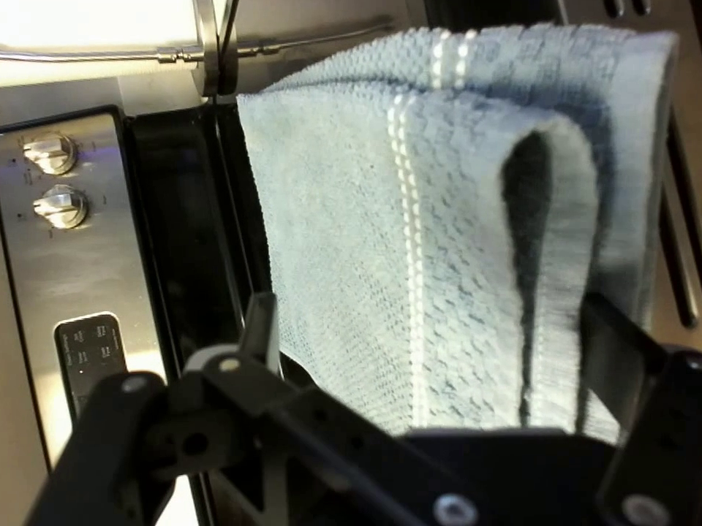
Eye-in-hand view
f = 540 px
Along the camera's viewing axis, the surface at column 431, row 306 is 20 centimetres out.
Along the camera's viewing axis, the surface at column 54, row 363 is 62 centimetres out.
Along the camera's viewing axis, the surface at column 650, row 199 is 14 centimetres out.
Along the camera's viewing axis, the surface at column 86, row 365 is 62 centimetres out.
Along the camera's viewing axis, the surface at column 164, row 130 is 71 centimetres out.
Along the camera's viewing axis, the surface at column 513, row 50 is 16 centimetres out.
